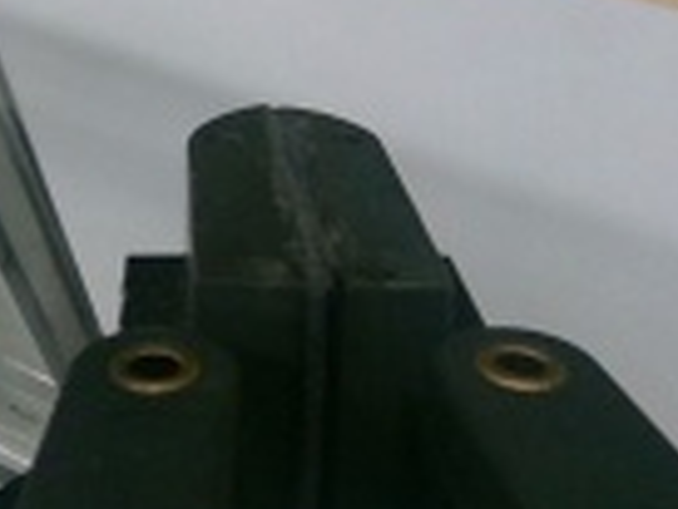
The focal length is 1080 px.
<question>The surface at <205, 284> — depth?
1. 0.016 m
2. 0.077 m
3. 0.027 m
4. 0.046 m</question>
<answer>2. 0.077 m</answer>
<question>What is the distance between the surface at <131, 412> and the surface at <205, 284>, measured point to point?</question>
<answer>0.013 m</answer>
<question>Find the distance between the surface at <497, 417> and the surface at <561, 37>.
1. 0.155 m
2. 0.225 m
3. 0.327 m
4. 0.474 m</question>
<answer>1. 0.155 m</answer>
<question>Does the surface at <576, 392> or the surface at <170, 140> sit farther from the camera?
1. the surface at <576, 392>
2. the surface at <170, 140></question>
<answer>2. the surface at <170, 140></answer>
